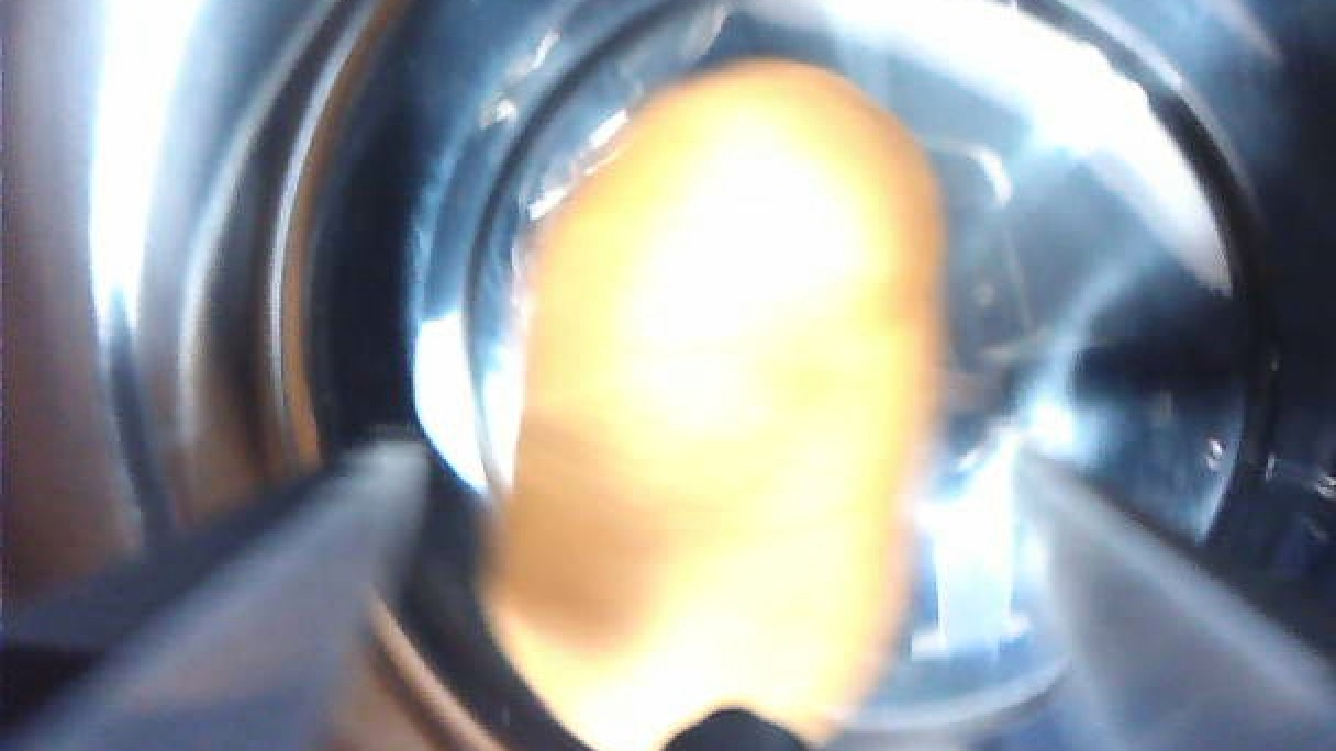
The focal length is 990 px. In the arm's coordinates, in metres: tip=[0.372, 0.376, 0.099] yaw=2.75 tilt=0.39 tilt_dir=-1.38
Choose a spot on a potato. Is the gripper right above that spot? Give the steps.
Potato: pixel (717, 398)
Spot straight below the gripper: (719, 453)
Gap right in the picture: about 0.003 m
Gap up in the picture: about 0.010 m
Picture right, in the arm's axes = (cos(yaw), sin(yaw)) = (cos(2.75), sin(2.75)) = (-0.924, 0.382)
Picture up, in the arm's axes = (-sin(yaw), cos(yaw)) = (-0.382, -0.924)
Move = gap right * picture right + gap up * picture up = 0.003 * (-0.924, 0.382) + 0.010 * (-0.382, -0.924) = (-0.007, -0.008) m
Target = tip + move = (0.372, 0.376) + (-0.007, -0.008) = (0.365, 0.368) m
Length of the move = sqrt((-0.007)^2 + (-0.008)^2) = 0.011 m
Lined up (within 0.02 m)? 0.011 < 0.02, so yes
